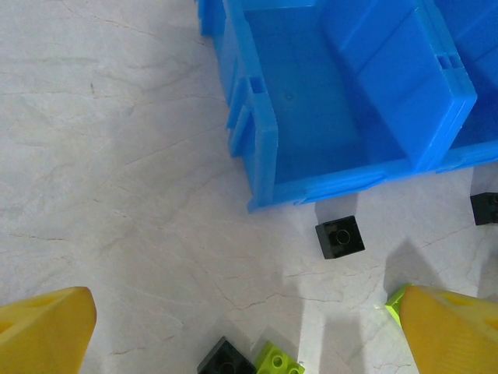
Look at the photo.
Q1. When the green lego at (272, 361) is moved to the small black cube at (339, 237), is the motion up or down in the image? Answer in JSON.
A1. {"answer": "up"}

Q2. Horizontally in the photo, is the path from the green lego at (272, 361) to the blue tray at (350, 93) to the right or to the left? Answer in JSON.
A2. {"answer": "right"}

Q3. To get to the green lego at (272, 361), what vertical direction in the photo does the blue tray at (350, 93) need to move in? Answer in JSON.
A3. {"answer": "down"}

Q4. which way from the jaws is the small black cube at (339, 237) in the image, right or left? Answer in JSON.
A4. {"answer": "right"}

